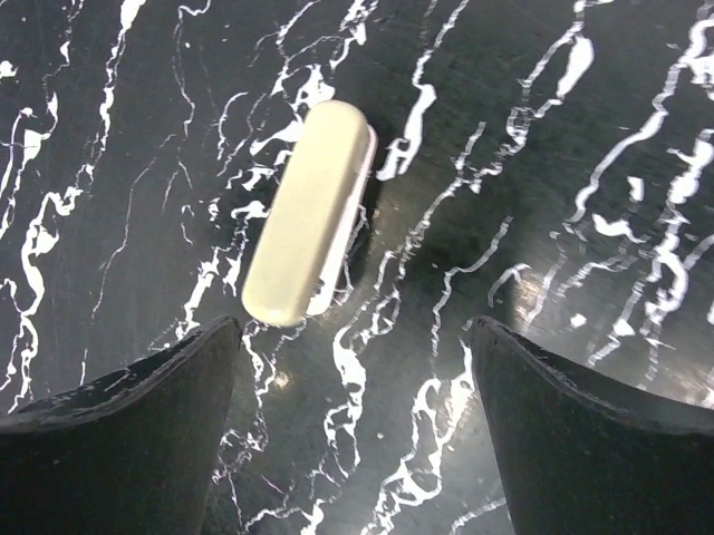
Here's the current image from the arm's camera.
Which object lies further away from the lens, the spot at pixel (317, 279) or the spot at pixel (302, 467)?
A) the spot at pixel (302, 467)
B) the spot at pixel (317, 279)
A
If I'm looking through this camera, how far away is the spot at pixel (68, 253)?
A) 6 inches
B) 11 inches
B
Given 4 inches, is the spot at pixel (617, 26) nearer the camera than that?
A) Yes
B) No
B
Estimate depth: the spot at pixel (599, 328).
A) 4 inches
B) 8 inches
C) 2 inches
B
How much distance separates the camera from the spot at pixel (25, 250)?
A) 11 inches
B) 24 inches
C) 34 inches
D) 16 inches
A
